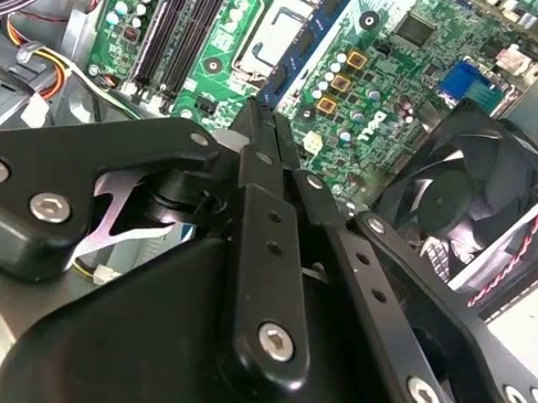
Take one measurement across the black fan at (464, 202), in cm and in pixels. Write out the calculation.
Actual size ≈ 6.2 cm
Endpoints: (435, 238), (518, 137)
Size in the image = √((518 − 435)² + (238 − 137)²) = 131 px
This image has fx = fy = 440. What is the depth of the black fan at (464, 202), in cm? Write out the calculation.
Depth = focal length × actual size ÷ size in the image = 440 × 6.2 ÷ 131 = 20.8 cm
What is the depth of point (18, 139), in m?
0.083
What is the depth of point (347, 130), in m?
0.315
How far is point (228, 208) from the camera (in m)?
0.109
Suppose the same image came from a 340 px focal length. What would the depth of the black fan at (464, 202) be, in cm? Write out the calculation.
Depth = focal length × actual size ÷ size in the image = 340 × 6.2 ÷ 131 = 16.1 cm
